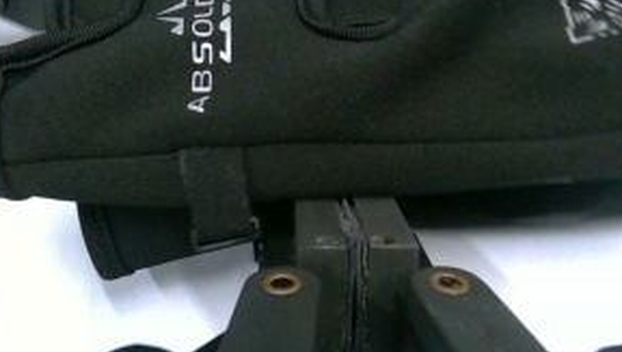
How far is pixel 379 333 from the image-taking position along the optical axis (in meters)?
0.078

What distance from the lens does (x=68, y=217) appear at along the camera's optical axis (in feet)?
0.438

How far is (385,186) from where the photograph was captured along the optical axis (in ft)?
0.297

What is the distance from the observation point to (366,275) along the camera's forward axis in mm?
77

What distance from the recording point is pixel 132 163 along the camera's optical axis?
8.7cm

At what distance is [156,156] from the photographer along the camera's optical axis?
0.087 meters

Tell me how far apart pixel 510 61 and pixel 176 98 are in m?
0.066

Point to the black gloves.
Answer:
[379, 61]

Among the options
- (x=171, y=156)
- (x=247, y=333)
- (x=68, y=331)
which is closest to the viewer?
(x=247, y=333)

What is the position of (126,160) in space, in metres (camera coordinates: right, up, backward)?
(-0.035, 0.003, -0.087)

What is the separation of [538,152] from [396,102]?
0.092ft

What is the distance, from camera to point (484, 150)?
3.53 inches

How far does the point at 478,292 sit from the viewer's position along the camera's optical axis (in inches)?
2.71

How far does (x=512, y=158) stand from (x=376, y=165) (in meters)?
0.026

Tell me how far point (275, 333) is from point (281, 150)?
0.127 feet

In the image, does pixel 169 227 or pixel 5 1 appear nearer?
pixel 169 227

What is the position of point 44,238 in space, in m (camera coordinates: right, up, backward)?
(-0.076, -0.018, -0.131)

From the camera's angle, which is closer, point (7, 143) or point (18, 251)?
point (7, 143)
